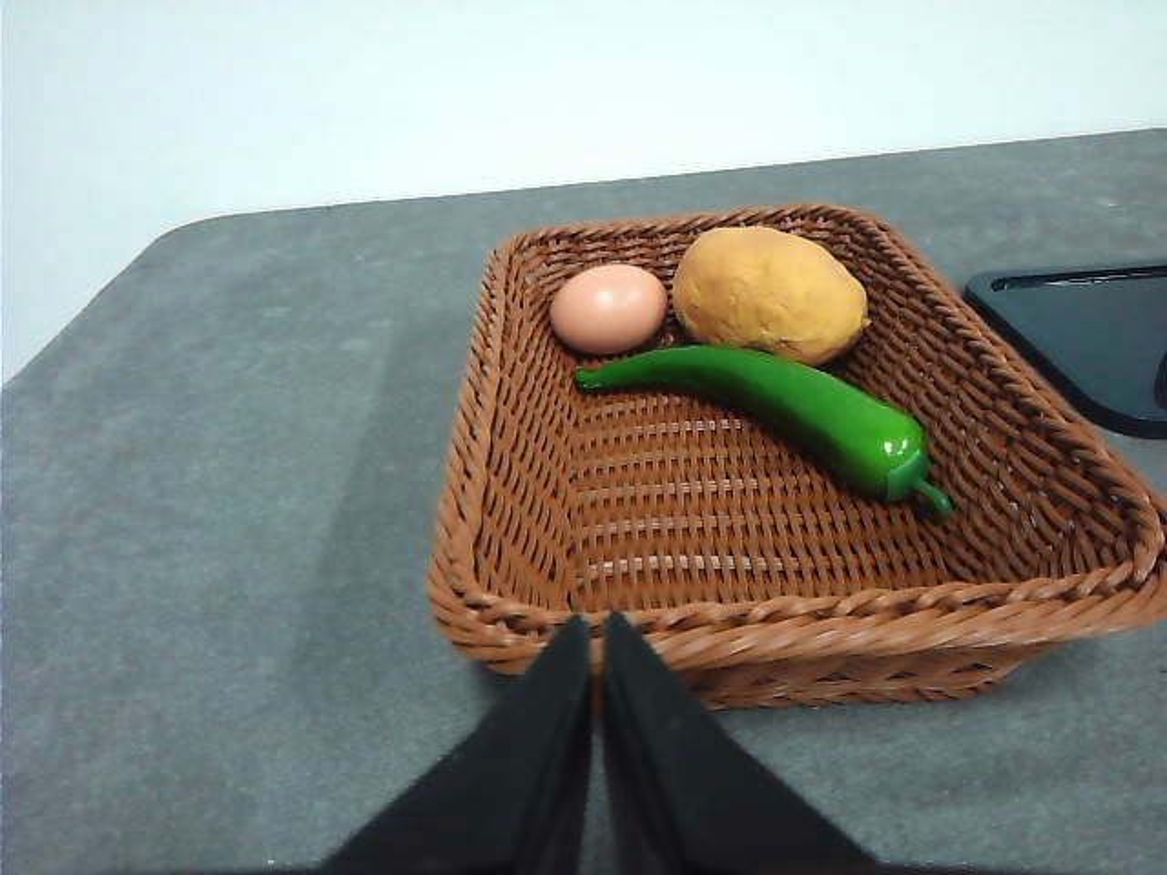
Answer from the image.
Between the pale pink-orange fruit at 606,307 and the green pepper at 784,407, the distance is 4.4 inches.
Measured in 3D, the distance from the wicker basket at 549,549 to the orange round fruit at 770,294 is 6.1 inches.
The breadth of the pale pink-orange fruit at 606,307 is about 2.2 inches.
